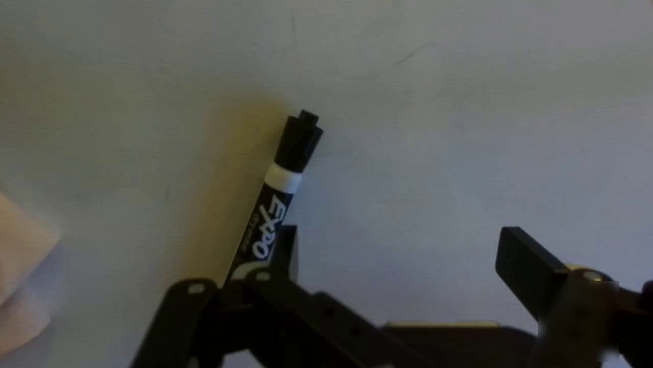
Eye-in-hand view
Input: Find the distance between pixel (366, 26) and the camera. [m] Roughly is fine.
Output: About 0.18 metres.
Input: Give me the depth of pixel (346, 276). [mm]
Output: About 222 millimetres.
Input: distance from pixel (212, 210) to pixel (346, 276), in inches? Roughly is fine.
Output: About 3 inches.
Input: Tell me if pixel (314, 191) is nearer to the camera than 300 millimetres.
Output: Yes.
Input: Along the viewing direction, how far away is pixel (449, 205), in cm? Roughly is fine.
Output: About 22 centimetres.
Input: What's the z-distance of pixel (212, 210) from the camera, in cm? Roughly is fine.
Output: About 19 centimetres.
